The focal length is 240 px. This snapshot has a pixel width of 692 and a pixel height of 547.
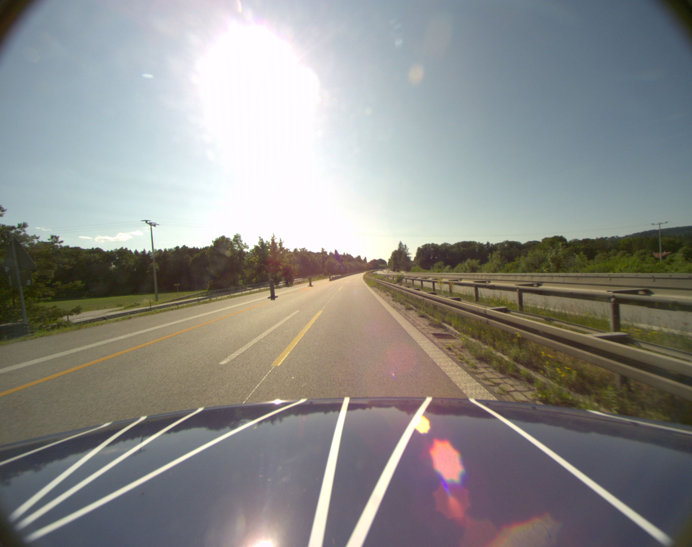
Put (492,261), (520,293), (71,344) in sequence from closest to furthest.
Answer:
(520,293) < (71,344) < (492,261)

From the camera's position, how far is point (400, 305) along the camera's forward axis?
1156 centimetres

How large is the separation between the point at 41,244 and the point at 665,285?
79.0ft

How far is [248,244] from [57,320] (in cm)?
6396

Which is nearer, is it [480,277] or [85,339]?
[85,339]

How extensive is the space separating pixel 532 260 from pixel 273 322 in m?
26.3

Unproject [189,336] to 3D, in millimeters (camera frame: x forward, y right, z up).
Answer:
(6791, -4415, -1674)

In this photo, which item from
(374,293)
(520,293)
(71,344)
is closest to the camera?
(520,293)

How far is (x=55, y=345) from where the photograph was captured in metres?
6.31

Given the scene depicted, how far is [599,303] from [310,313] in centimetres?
852

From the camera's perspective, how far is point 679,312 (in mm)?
3111

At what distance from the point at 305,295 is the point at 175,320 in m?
9.46

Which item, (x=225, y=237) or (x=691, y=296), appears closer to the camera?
(x=691, y=296)

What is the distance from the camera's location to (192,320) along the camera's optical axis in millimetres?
9149

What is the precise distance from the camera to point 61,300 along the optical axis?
29.8ft

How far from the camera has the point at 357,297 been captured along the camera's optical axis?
16053 mm

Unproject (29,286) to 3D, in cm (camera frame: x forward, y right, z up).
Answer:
(703, -919, -29)

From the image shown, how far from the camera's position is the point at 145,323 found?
8.94 meters

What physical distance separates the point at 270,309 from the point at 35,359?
694 cm

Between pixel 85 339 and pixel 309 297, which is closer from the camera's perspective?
pixel 85 339

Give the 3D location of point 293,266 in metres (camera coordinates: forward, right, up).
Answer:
(50.71, -11.27, 2.01)

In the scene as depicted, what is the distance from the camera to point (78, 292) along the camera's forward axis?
959cm

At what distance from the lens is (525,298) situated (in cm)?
524
